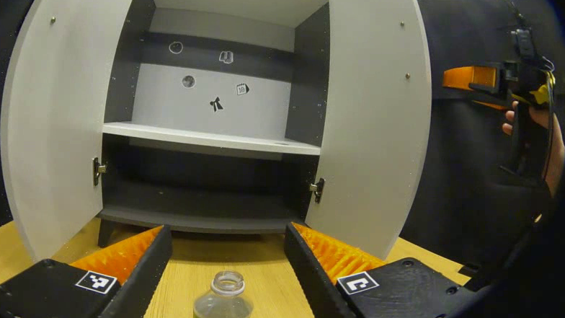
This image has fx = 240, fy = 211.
Q1. Which is further off, the point at [57, 156] or the point at [133, 177]?
A1. The point at [133, 177] is further away.

Q2. Is the point at [96, 64] farther from the camera than the point at [295, 85]?
A2. No

Q3. From where the camera stands, is the point at [387, 140] or the point at [87, 27] closer?
A3. the point at [87, 27]

Q4. Camera-to-point at [368, 46] range (m)?
A4. About 0.356 meters from the camera.

